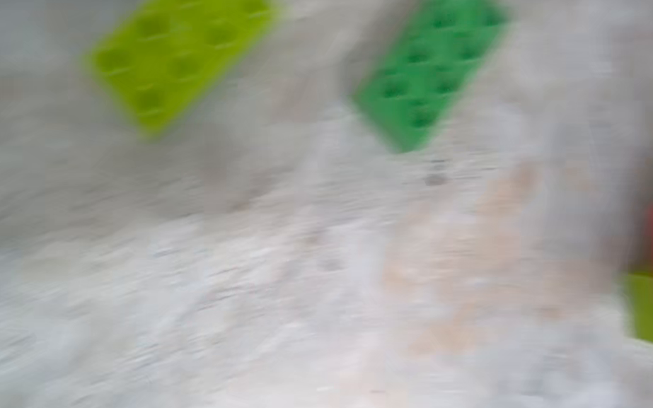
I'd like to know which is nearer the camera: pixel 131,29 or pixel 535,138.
Pixel 131,29.
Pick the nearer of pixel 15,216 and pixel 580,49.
Pixel 15,216.
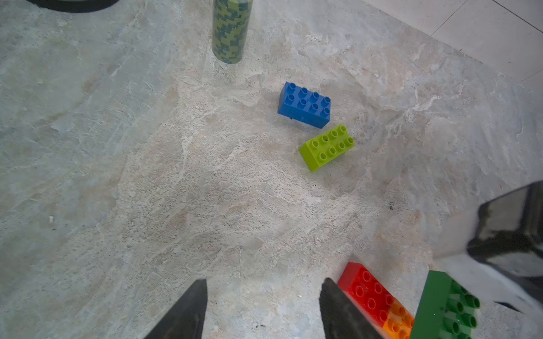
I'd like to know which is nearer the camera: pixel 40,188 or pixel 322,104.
Pixel 40,188.
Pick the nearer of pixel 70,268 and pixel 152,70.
Pixel 70,268.
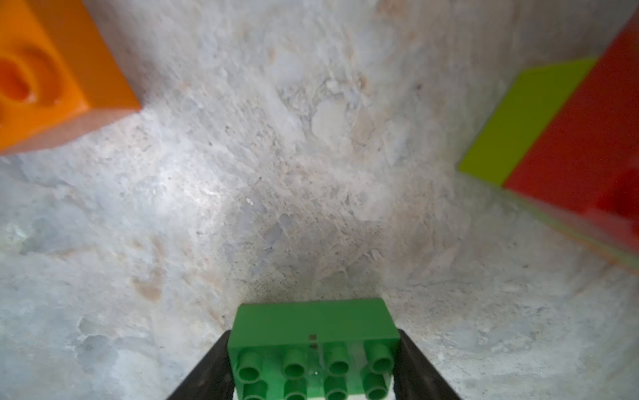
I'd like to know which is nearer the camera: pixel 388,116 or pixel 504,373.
Pixel 388,116.
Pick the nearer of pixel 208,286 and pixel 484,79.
Pixel 484,79.
